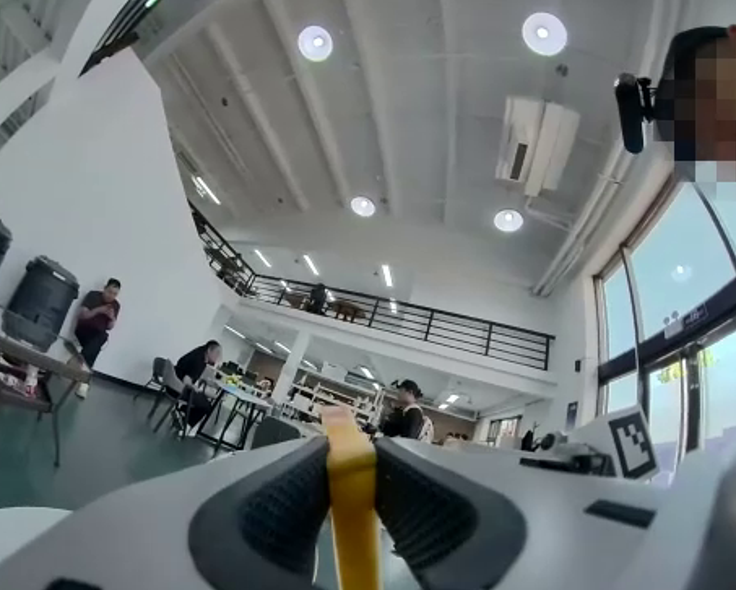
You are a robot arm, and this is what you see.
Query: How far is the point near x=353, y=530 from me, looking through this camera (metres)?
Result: About 0.09 m.
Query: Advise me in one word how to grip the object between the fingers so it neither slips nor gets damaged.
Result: Gently
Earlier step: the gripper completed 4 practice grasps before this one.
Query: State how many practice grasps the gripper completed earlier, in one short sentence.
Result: The gripper completed 4 practice grasps.
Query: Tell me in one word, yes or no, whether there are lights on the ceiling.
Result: Yes
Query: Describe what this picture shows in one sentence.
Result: A gripper with two dark textured fingers holds a yellow object in a large, high-ceilinged room with a railed upper level, tall windows and several people in the background.
